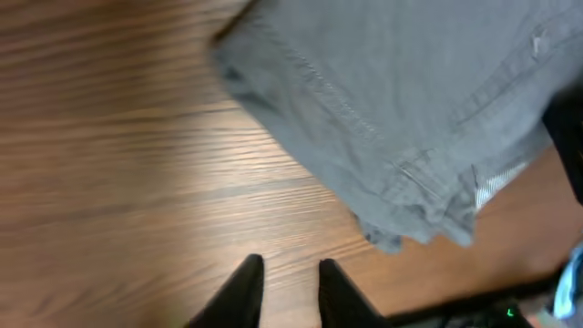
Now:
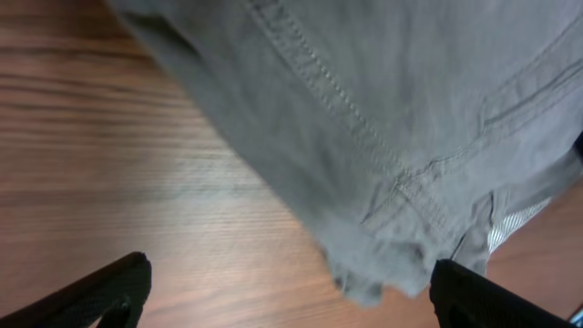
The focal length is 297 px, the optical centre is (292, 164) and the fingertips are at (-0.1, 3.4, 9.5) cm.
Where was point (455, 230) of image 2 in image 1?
[447, 193]
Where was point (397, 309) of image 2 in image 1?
[415, 253]
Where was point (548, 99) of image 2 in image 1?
[503, 101]
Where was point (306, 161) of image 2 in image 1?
[343, 162]
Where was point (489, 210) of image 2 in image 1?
[473, 177]
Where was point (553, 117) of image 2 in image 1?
[511, 110]
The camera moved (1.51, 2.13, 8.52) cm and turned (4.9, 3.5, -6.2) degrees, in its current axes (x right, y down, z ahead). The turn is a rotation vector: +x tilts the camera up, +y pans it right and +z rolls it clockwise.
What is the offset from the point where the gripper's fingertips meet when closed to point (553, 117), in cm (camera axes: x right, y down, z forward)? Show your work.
Match in image 1: (511, 110)
Lens distortion: small
With the camera's turn undone = (511, 110) rotated by (-4.9, -3.5, 6.2) degrees = (485, 159)
Parallax in x = 485 - 553 = -68 px
Pixels from centre = 485 - 292 = 193 px
Depth = (focal length · move right - pixels from centre · move ahead) / parallax = (297 · 1.51 - 193 · 8.52) / (-68) = (448.47 - 1644.36) / (-68) = -1195.89 / (-68) = 17.6 cm
Right of the camera ≈ 15.7 cm
Down from the camera ≈ -2.8 cm
From the fingertips = (right, down, depth) - fingertips = (15.7, -2.8, 17.6) - (-0.1, 3.4, 9.5) = (15.8, -6.2, 8.1) cm
Would closing now pinch that exact spot? no
